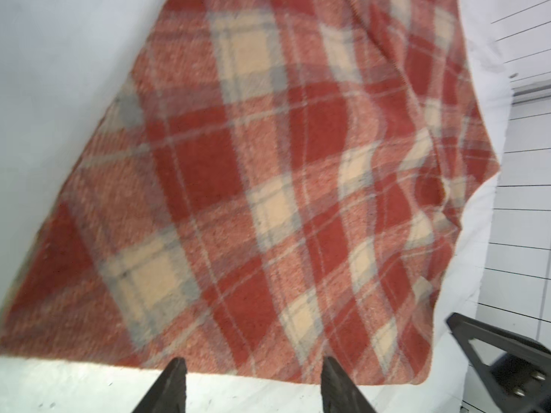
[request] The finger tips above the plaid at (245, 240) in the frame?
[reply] No.
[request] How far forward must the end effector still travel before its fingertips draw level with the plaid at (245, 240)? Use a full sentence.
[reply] Measured along the approach axis, the fingertips are short of the plaid at (245, 240) by 3.3 in.
